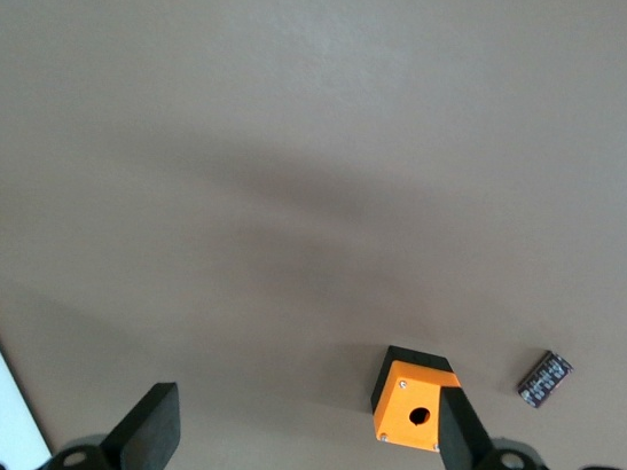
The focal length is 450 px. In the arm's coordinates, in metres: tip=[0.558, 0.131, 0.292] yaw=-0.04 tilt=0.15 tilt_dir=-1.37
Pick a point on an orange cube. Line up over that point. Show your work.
Orange cube: pixel (415, 410)
Where the gripper would land: (317, 218)
Offset right in the image: about 0.097 m
Offset up in the image: about -0.198 m
Image right, in the arm's axes = (cos(yaw), sin(yaw)) = (cos(-0.04), sin(-0.04)) = (0.999, -0.040)
Image up, in the arm's axes = (-sin(yaw), cos(yaw)) = (0.040, 0.999)
Move = offset right * image right + offset up * image up = 0.097 * (0.999, -0.040) + (-0.198) * (0.040, 0.999) = (0.089, -0.202) m
New position = tip + move = (0.558, 0.131) + (0.089, -0.202) = (0.647, -0.071) m
Distance to move = sqrt(0.089^2 + (-0.202)^2) = 0.221 m
Lined up already (within 0.02 m)? 0.221 >= 0.02, so no
